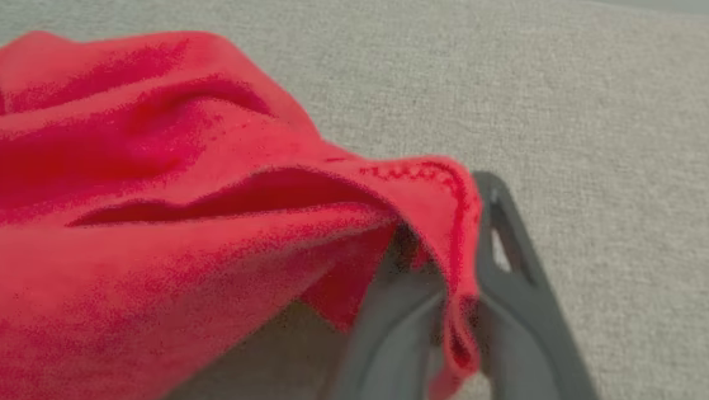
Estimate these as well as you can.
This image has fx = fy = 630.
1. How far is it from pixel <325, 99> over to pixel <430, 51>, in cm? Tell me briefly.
Just about 5.9 cm.
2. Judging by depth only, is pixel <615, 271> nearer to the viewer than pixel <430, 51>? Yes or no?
yes
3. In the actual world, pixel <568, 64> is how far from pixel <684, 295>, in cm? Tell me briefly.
That's roughly 12.5 cm.
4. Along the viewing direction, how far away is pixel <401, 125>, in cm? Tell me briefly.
Its depth is about 23.7 cm.
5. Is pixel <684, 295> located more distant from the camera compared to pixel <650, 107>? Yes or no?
no
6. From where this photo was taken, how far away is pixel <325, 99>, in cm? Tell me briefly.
Estimated at 24.8 cm.
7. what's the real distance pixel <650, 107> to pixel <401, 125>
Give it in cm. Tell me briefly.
My estimate is 10.8 cm.
